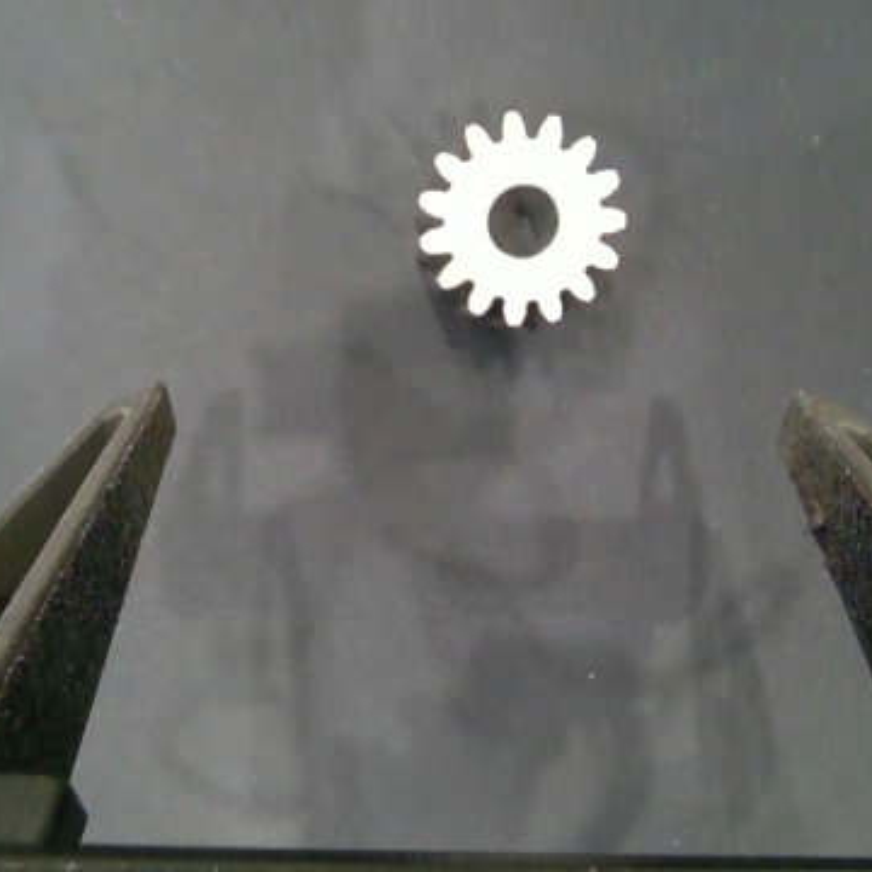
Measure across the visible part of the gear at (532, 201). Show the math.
Actual size ≈ 3.7 cm
Edge pixels: (470, 290), (578, 138)
Size in the image = √((578 − 470)² + (290 − 138)²) = 186 px
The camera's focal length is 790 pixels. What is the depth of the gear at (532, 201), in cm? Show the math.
Distance = focal length × actual size ÷ size in the image = 790 × 3.7 ÷ 186 = 15.7 cm
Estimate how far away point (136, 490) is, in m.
0.11
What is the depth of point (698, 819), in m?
0.20
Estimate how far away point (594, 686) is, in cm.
19.9
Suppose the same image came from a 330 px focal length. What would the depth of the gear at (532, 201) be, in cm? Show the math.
Distance = focal length × actual size ÷ size in the image = 330 × 3.7 ÷ 186 = 6.6 cm
